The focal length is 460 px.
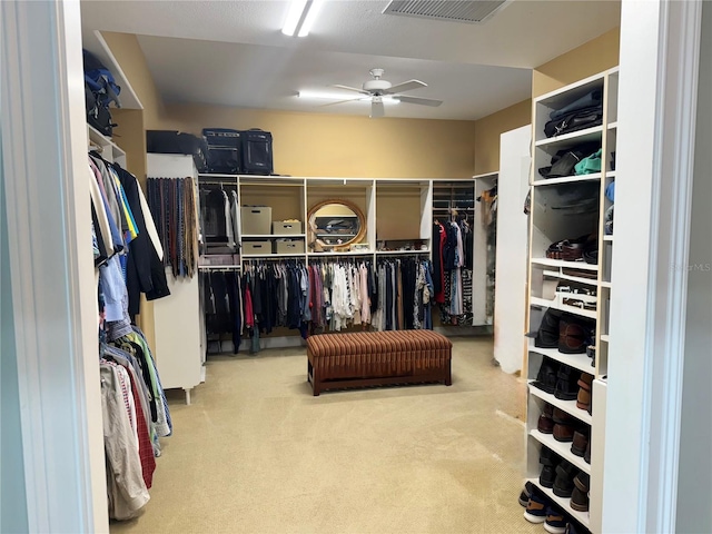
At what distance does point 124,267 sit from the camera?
9.06ft

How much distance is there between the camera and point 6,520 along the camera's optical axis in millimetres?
818

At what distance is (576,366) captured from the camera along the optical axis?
2203 mm

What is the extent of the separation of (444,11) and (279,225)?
142 inches

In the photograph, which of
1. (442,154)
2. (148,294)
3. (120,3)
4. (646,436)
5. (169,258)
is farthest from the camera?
(442,154)

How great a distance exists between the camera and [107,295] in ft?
7.29

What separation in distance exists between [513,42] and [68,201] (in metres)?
2.55

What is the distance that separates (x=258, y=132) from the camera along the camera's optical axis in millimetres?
5191

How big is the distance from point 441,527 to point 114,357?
1.90 meters

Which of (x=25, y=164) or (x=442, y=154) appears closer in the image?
(x=25, y=164)

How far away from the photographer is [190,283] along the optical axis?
387cm

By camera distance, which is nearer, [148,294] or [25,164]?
[25,164]

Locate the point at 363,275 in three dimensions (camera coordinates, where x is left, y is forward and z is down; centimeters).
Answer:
(-9, 557, 10)

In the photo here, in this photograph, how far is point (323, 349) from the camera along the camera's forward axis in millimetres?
4109

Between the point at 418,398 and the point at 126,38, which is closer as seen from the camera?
the point at 126,38

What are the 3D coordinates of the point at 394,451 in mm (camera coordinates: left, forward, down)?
(-258, 3123, 1238)

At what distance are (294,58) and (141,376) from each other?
2717 millimetres

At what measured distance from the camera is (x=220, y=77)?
171 inches

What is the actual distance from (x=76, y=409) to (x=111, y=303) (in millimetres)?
1573

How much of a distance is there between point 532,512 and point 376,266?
3.65 meters

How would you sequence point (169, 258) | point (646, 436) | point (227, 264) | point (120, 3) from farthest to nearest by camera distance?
1. point (227, 264)
2. point (169, 258)
3. point (120, 3)
4. point (646, 436)

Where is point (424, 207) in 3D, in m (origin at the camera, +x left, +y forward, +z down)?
(-0.89, 6.04, -0.77)

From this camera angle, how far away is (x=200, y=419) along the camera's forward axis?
361 cm
